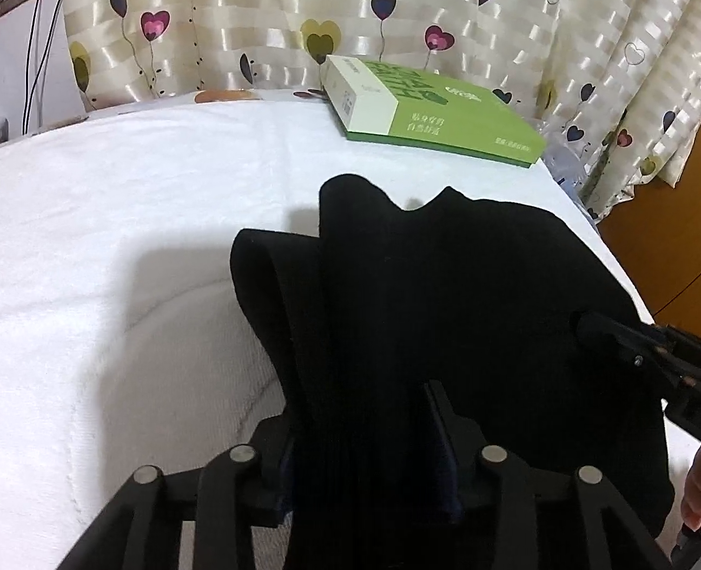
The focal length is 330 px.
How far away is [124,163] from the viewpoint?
0.203 m

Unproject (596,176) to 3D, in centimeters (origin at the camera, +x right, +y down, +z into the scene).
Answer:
(63.3, -29.5, 65.6)

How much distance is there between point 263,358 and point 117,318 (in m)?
0.080

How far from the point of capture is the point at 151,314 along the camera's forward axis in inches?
5.58

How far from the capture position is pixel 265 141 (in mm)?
249

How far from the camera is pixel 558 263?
174 mm

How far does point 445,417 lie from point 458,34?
0.551 m

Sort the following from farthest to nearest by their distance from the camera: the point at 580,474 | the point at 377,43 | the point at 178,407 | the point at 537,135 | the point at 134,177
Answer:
the point at 377,43 > the point at 537,135 > the point at 134,177 > the point at 178,407 > the point at 580,474

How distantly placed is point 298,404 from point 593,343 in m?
0.143

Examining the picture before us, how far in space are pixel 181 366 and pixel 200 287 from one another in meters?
0.044

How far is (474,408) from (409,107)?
9.71 inches

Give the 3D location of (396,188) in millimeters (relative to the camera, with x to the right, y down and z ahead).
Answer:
(35, -74, 245)

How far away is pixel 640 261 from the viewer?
2.160 feet

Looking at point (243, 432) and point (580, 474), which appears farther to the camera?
point (243, 432)

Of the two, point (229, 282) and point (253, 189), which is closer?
point (229, 282)

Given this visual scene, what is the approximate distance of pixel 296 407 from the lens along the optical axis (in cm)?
9.8

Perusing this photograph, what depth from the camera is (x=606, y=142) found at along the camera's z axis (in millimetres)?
579

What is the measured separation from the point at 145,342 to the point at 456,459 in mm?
138

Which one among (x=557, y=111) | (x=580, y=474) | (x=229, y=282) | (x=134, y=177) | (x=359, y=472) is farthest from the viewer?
(x=557, y=111)

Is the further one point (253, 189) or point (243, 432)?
point (253, 189)

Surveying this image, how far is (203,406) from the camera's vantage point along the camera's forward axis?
124 mm

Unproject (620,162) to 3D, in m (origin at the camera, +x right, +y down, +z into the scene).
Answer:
(0.653, -0.316, 0.574)

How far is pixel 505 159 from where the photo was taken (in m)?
0.329
